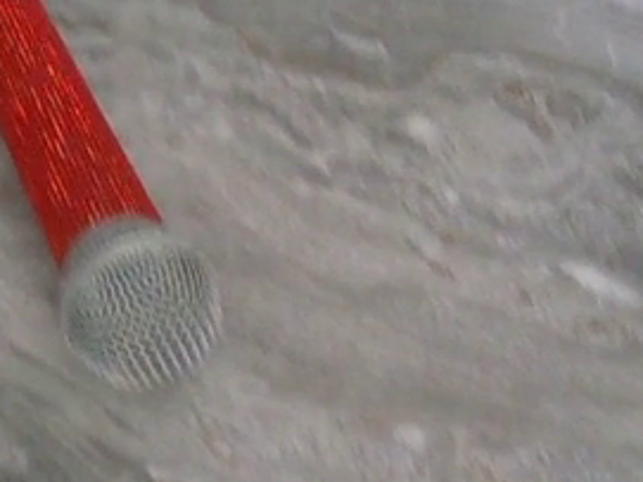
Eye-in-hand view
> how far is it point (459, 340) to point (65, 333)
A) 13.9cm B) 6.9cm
A
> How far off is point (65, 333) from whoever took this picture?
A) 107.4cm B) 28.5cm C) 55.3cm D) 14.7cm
B
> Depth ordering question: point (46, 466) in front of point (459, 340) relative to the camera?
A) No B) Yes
B
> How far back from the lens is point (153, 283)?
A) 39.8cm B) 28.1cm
B
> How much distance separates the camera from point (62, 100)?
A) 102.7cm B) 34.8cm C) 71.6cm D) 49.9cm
B
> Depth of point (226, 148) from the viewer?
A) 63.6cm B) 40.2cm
B
